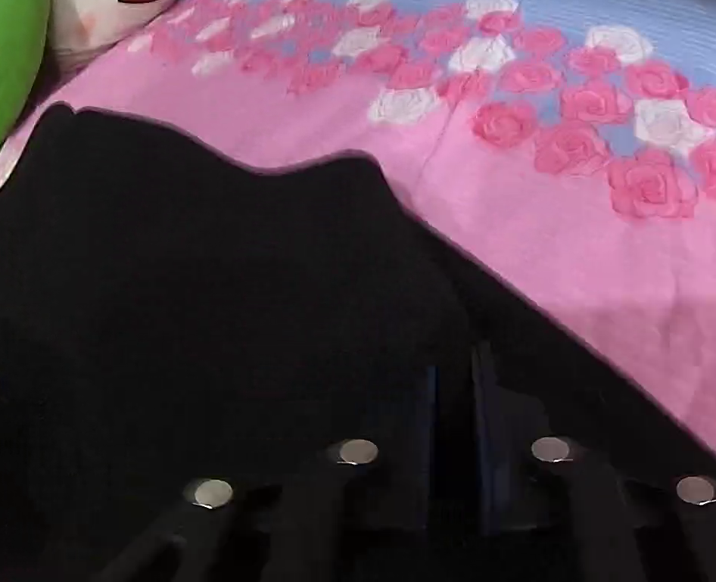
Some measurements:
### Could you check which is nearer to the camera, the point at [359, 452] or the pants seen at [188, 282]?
The point at [359, 452] is closer.

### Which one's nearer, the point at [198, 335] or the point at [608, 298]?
The point at [608, 298] is closer to the camera.

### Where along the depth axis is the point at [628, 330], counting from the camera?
The camera is 4.7 in from the point at [628, 330].

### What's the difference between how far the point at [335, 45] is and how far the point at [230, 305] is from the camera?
Close to 4.5 in.

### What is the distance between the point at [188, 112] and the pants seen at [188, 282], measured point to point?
Around 6.8 in, point to point.

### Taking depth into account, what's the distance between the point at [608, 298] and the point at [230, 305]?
roughly 4.8 in

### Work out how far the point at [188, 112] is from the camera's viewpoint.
It's about 11.2 in away.

